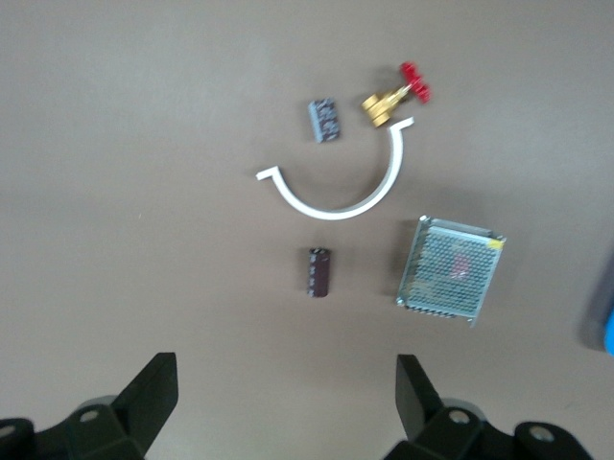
- camera-to-pixel column 136, row 109 distance: 45.5 centimetres
- pixel column 233, row 239 z distance from camera: 50.1 centimetres
- depth reading for pixel column 349, row 74: 45.0 centimetres
- pixel column 149, row 295 range from camera: 51.9 centimetres
